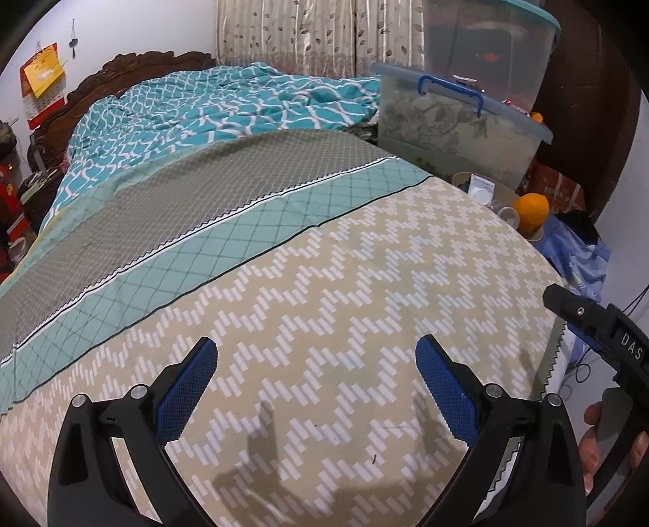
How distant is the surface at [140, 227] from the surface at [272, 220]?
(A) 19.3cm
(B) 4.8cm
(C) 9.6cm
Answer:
(A)
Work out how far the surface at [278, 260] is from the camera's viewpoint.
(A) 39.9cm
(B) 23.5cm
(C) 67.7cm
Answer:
(B)
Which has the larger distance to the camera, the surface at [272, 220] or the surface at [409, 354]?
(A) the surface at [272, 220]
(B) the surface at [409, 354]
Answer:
(A)
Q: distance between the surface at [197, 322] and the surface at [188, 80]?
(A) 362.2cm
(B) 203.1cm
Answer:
(B)
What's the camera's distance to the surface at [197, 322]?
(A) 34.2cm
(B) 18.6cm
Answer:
(B)
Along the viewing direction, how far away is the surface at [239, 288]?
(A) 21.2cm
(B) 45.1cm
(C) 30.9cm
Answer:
(A)
